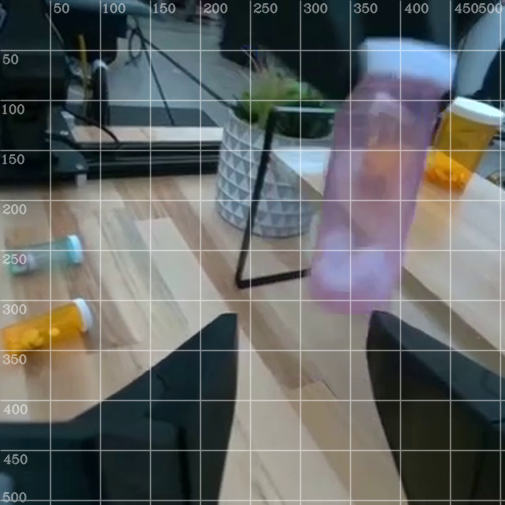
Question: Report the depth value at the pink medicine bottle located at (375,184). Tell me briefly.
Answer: I'd say 10.7 cm.

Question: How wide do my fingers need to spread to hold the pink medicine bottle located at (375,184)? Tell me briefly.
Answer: Approximately 2.2 cm.

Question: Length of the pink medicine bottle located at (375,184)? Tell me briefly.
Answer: It's about 6.5 cm long.

